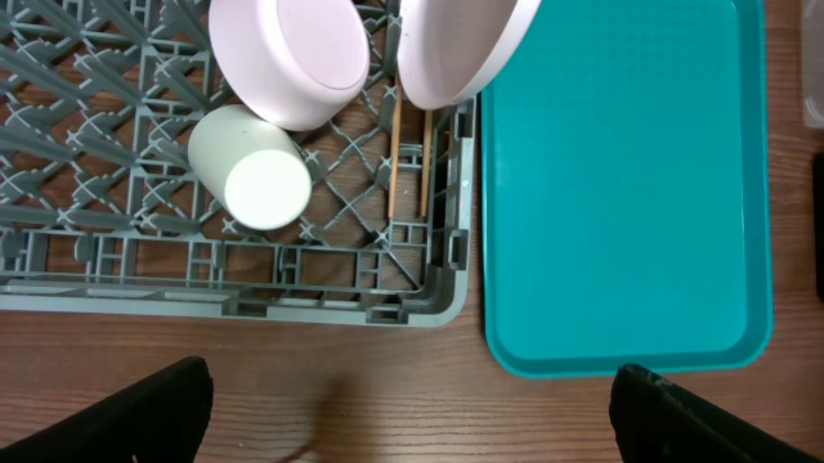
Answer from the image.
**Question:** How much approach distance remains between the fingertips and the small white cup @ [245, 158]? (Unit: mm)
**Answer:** 179

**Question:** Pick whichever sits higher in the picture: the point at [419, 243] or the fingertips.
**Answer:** the point at [419, 243]

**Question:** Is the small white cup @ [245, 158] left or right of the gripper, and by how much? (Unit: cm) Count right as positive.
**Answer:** -10.3

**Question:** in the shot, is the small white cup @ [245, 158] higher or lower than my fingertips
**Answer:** higher

